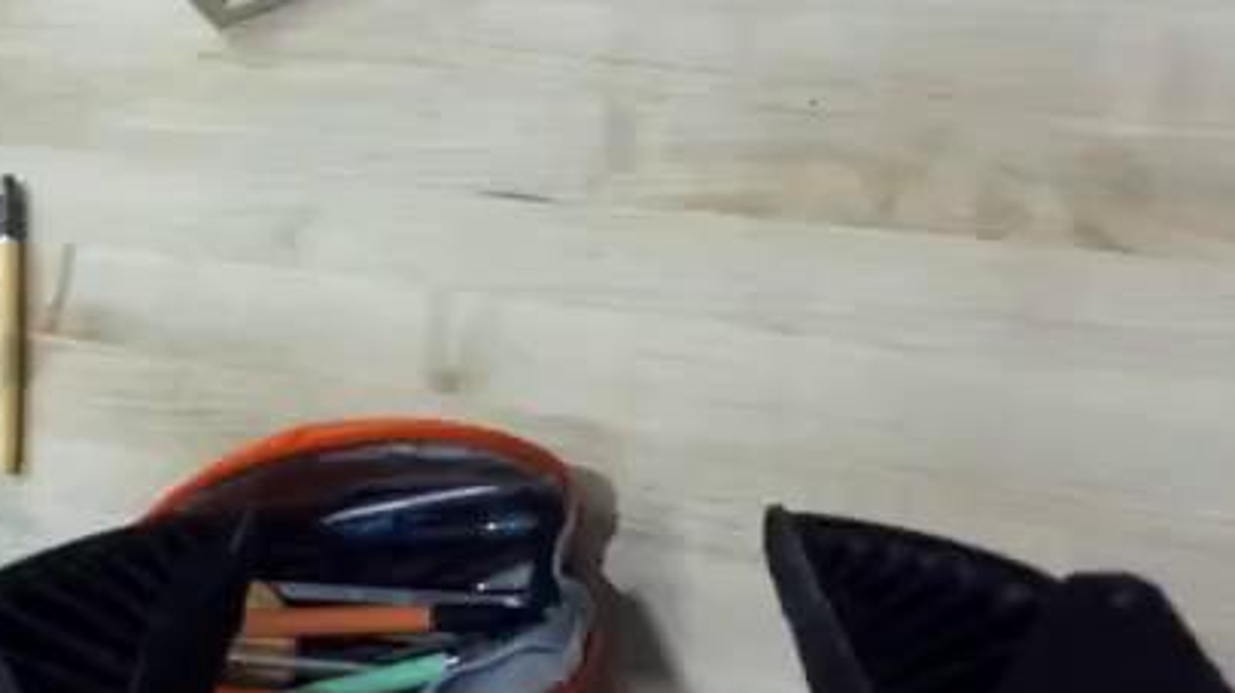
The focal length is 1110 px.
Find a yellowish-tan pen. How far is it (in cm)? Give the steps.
Pixel: (7, 226)
Opposite edges: (9, 177), (9, 472)
Size in pixels = 472 - 177 = 295 px
Real size ≈ 14.6 cm
Depth = focal length × real size / size in pixels = 1110 × 14.6 / 295 = 54.9 cm
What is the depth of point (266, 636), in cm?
41.7
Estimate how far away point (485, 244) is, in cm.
47.3
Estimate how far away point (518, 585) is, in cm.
41.1
